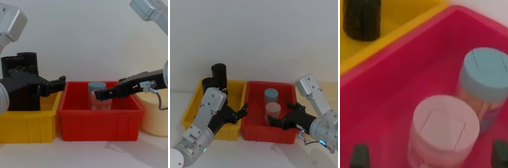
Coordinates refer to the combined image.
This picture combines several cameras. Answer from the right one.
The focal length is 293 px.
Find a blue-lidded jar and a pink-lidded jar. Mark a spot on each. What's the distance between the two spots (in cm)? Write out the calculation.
Blue-lidded jar: pixel (489, 75), depth: about 24.6 cm
Pink-lidded jar: pixel (443, 131), depth: about 20.3 cm
Offset in the image plane: about 5.8 cm
Depth offset = 24.6 - 20.3 = 4.3 cm
Straight-line distance = sqrt(offset in the image plane^2 + depth offset^2) = sqrt(5.8^2 + 4.3^2) = 7.2 cm
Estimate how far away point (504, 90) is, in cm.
24.3
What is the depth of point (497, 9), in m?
0.325
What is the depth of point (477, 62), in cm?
25.3
